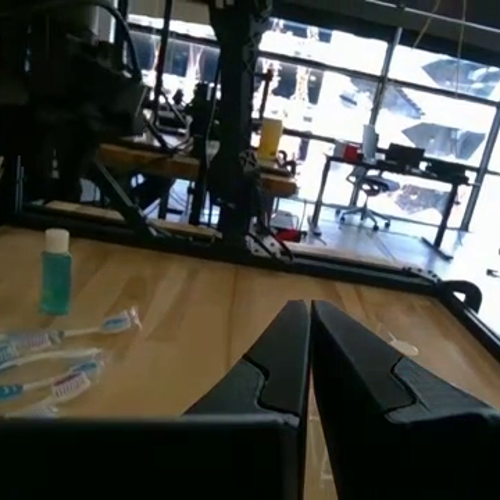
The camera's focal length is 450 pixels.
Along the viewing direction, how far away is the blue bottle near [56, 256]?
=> about 46.8 cm
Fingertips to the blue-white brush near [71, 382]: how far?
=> about 33.3 cm
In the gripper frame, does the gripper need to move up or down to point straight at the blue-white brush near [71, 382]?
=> down
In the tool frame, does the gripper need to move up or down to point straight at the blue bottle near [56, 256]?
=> down
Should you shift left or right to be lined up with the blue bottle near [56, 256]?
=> left
